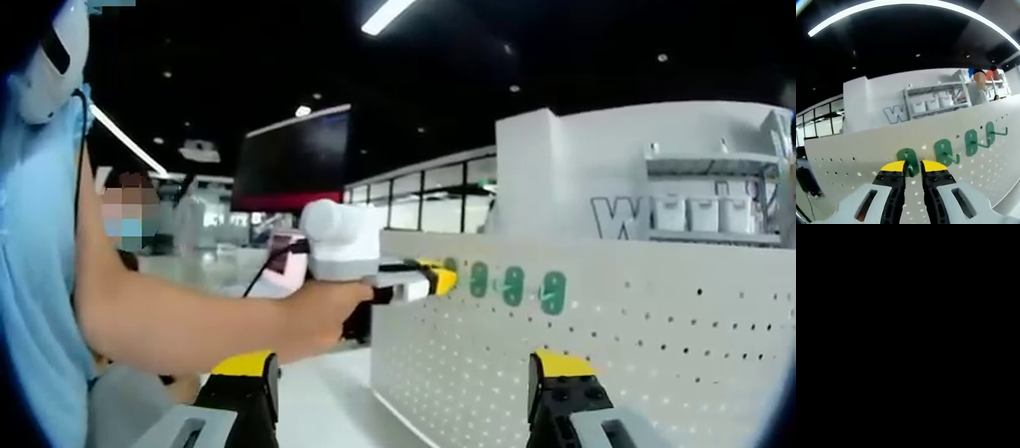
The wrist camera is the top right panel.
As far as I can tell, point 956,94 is 2.75 m from the camera.
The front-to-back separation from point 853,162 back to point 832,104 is 2.77 m.
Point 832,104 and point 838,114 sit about 0.53 m from each other.
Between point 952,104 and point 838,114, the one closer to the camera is point 952,104.
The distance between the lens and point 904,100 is 2.65 m.
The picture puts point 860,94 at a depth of 2.35 m.
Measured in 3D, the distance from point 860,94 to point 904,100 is 1.18 m.
